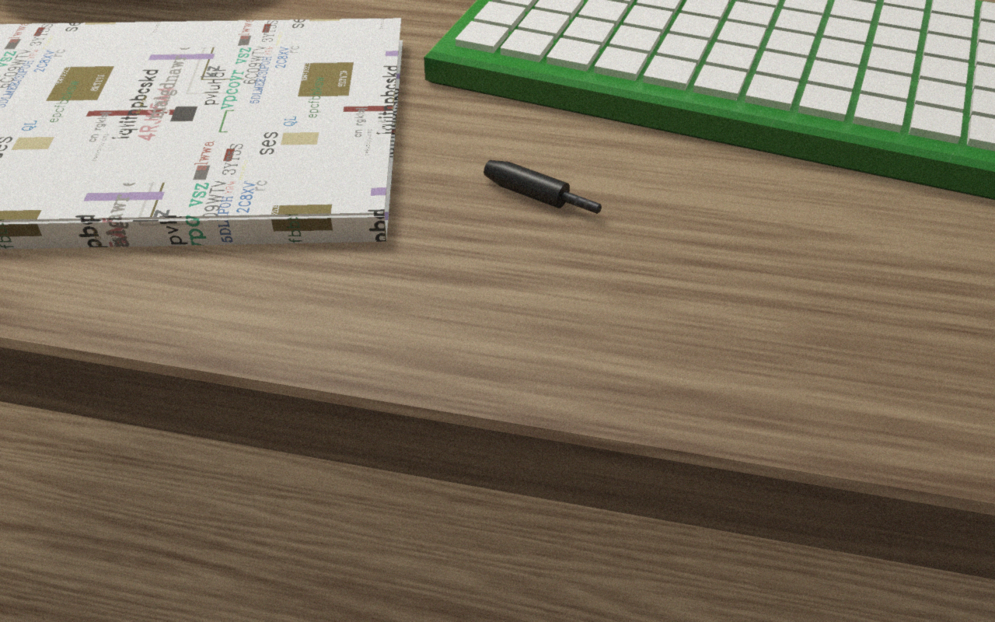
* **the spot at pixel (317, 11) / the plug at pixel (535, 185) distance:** 17.1 cm.
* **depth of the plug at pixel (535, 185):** 33.4 cm.
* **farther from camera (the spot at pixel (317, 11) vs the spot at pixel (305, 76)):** The spot at pixel (317, 11).
